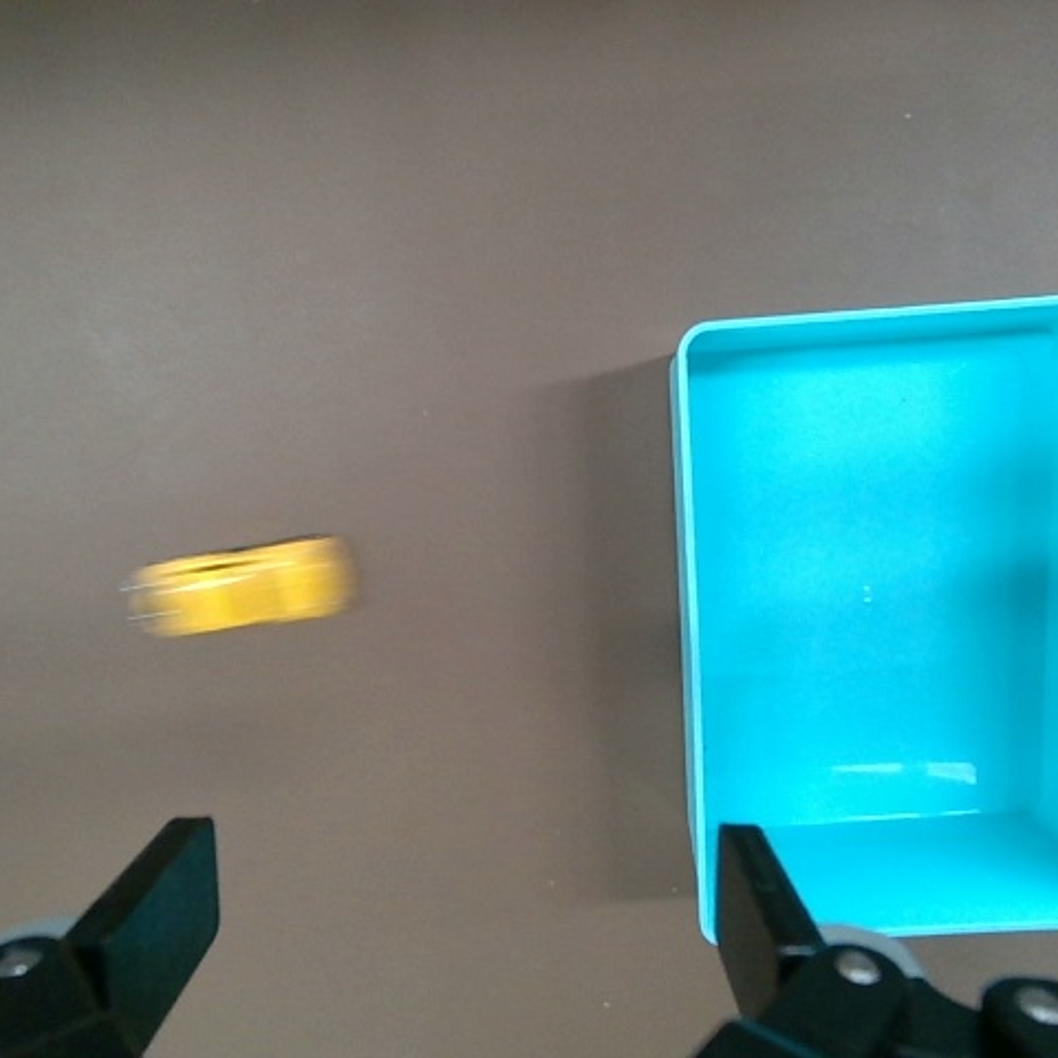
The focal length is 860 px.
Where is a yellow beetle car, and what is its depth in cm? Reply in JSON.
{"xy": [300, 578], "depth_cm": 51.7}
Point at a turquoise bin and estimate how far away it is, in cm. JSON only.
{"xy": [937, 497], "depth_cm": 49.8}
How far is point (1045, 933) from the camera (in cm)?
54.5
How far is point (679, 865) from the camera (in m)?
0.54
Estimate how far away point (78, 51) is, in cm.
47.2
